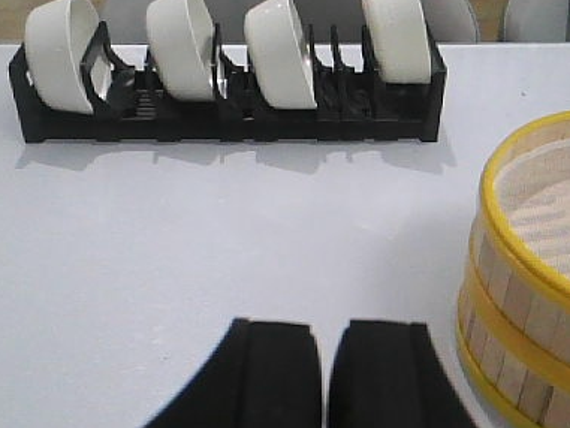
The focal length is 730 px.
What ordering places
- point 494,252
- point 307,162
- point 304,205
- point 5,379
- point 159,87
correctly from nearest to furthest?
point 494,252, point 5,379, point 304,205, point 307,162, point 159,87

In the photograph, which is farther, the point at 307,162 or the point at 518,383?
the point at 307,162

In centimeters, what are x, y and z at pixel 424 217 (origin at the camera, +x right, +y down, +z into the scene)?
(12.1, 0.3, 63.0)

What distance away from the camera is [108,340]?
520 millimetres

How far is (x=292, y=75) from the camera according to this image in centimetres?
68.3

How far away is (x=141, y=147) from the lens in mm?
721

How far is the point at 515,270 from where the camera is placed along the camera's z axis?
0.404 meters

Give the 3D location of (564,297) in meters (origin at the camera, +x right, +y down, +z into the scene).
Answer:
(0.145, 0.043, 0.375)

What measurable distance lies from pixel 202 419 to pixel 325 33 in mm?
975

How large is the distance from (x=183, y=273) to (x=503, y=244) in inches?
10.37

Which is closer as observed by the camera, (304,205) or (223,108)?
(304,205)

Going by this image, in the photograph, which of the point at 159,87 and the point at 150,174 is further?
the point at 159,87

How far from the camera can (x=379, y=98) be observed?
0.741m

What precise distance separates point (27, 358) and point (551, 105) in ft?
1.903

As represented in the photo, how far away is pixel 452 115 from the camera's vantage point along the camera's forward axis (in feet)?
2.519

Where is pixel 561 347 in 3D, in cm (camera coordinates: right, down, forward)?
(15.1, 7.3, 39.5)

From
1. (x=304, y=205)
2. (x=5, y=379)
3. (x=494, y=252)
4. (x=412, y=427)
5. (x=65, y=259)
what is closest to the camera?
(x=412, y=427)

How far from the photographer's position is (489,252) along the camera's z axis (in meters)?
0.431

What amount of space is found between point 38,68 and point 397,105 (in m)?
0.341

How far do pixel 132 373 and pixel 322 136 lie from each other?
32.4cm

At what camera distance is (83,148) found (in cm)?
71.8

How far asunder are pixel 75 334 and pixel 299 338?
0.447m

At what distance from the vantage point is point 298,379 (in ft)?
0.322
